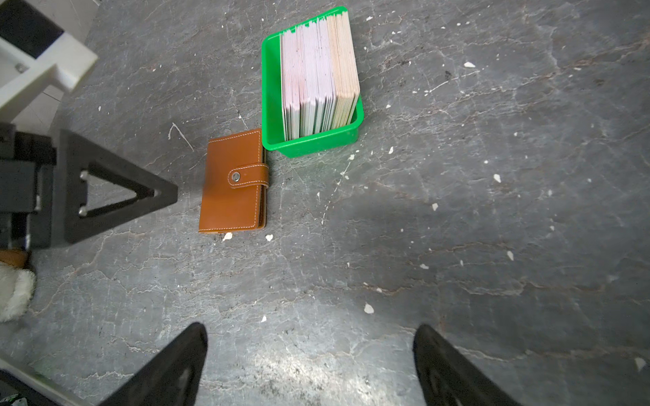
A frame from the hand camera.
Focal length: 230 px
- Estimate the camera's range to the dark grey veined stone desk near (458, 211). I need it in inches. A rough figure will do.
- about 8in
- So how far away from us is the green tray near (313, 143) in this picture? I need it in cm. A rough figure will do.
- about 22cm
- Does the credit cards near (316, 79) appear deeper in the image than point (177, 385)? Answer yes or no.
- yes
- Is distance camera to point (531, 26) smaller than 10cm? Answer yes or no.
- no
